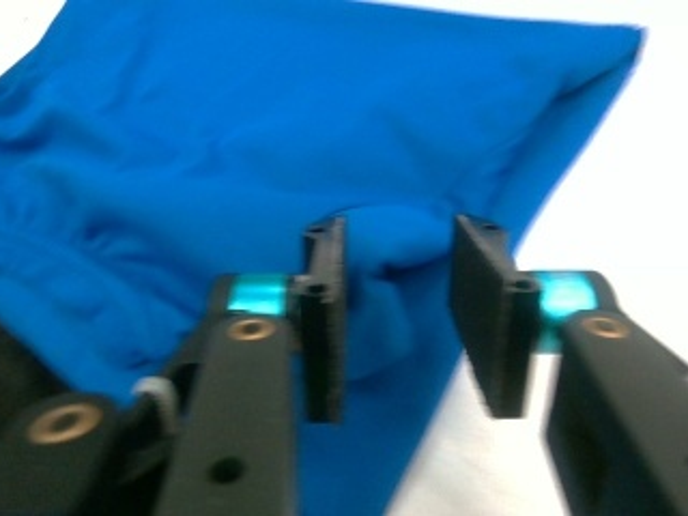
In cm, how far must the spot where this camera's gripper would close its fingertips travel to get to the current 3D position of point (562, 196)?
8.8

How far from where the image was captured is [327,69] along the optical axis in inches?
8.54

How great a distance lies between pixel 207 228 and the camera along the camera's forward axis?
0.185 metres

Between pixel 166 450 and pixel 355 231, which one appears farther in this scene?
pixel 355 231

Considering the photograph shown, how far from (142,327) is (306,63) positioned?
141mm

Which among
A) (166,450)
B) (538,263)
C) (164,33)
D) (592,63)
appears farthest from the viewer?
(164,33)

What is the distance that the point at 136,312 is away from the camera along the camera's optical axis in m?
0.178

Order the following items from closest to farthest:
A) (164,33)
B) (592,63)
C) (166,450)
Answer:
(166,450)
(592,63)
(164,33)

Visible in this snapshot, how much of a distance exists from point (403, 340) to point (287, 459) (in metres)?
0.091

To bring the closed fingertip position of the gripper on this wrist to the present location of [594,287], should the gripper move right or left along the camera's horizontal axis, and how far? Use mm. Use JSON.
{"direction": "right", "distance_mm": 35}

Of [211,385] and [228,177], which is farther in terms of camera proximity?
[228,177]

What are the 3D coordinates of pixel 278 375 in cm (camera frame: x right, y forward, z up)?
(-0.9, 6.3, -1.6)

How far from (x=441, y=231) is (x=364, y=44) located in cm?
11.1

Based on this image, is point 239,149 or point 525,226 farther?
point 239,149

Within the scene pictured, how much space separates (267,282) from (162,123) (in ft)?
0.576

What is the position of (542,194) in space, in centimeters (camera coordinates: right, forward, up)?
(7.1, 16.4, 2.2)

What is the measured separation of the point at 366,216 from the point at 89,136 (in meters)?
0.156

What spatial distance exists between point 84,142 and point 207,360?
212mm

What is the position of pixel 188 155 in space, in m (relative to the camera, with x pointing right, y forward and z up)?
(-0.071, 0.214, 0.047)

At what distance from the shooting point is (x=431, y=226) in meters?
0.160

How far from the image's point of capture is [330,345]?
81 mm

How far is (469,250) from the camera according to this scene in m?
0.100

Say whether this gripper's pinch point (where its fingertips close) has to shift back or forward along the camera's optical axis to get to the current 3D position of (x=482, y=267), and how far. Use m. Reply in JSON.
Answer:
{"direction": "back", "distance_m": 0.021}

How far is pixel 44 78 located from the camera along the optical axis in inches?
10.13

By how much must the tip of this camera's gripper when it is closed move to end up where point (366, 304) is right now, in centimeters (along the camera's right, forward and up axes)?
(-0.4, 3.3, -0.8)

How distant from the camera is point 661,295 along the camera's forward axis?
0.137 metres

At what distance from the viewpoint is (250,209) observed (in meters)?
0.185
